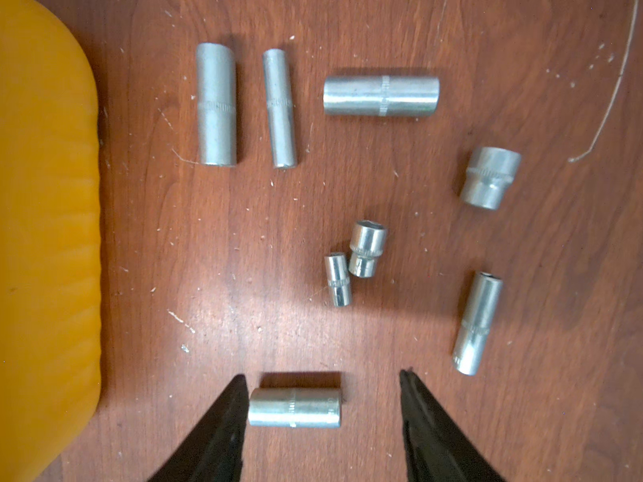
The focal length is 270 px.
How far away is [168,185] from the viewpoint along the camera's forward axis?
0.14m

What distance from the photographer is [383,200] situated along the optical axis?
12.9cm

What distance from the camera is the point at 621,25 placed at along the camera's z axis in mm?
105

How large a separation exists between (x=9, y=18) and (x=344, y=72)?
124 millimetres

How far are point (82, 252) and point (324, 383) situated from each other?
0.14 meters

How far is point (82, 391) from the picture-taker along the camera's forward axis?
143 millimetres

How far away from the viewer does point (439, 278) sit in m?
0.13

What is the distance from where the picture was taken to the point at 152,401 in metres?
0.17

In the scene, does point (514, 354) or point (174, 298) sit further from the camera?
point (174, 298)

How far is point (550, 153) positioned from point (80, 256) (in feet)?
0.73

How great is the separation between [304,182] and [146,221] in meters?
0.09

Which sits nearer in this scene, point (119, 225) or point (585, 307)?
point (585, 307)

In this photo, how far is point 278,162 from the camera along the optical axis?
12.4 centimetres

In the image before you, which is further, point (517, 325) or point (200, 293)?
point (200, 293)

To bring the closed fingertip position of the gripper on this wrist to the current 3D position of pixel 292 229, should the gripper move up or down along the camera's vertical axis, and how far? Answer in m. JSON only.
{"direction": "up", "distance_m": 0.055}

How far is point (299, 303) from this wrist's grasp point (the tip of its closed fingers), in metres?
0.05

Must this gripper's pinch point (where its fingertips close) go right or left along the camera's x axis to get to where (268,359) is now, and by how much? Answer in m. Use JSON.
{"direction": "left", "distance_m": 0.033}

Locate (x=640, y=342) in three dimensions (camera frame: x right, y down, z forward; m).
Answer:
(0.150, 0.045, 0.123)

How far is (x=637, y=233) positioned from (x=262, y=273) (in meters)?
0.17

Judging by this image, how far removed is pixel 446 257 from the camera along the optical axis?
12.9cm

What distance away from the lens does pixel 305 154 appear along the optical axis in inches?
5.16

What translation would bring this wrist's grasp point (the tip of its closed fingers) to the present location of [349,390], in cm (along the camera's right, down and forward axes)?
(1.2, 2.6, 5.2)

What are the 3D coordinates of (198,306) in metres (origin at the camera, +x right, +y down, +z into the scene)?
(-0.067, 0.033, 0.151)

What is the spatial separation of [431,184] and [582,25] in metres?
0.08

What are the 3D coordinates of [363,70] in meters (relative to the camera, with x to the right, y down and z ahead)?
(0.019, -0.072, 0.121)
